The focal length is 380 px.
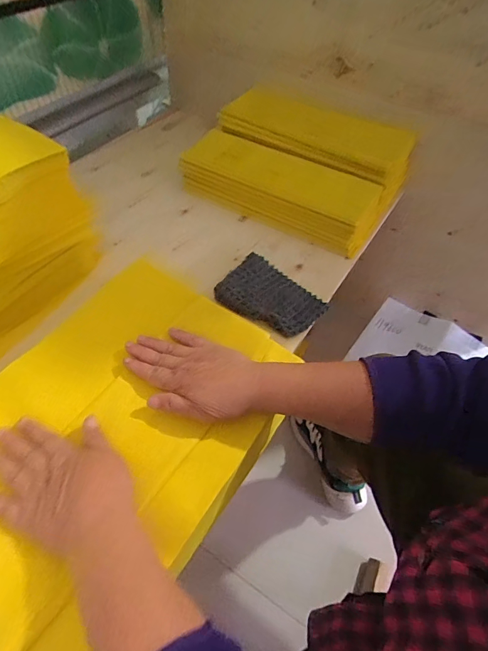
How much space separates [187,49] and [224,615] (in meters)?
1.261

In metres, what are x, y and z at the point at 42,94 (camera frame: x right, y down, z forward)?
(-0.384, -0.441, 0.723)

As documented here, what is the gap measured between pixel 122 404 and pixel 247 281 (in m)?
0.283

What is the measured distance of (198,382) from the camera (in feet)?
1.240

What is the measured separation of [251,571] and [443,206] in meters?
0.860

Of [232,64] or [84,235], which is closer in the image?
[84,235]

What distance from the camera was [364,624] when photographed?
0.320 m

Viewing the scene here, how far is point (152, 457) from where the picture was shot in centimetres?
38.0

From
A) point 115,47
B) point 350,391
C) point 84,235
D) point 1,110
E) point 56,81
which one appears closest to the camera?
point 350,391

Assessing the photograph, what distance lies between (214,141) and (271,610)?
908mm

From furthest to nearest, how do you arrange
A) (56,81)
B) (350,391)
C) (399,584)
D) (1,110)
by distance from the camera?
1. (56,81)
2. (1,110)
3. (350,391)
4. (399,584)

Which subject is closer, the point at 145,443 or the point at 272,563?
the point at 145,443

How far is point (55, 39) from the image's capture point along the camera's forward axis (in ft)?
2.309

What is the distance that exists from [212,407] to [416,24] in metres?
0.790

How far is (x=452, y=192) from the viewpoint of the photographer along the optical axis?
2.633 ft

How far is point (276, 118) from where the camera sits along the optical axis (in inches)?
31.58

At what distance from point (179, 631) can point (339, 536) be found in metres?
0.635

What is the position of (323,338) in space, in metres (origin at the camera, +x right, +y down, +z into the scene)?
(0.241, 0.039, 1.141)

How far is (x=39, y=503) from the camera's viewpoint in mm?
324

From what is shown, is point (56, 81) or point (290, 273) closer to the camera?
point (290, 273)

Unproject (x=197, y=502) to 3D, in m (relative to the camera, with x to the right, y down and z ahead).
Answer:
(-0.044, 0.167, 0.359)

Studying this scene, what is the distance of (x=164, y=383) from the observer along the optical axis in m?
0.400

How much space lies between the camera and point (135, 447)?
0.383m
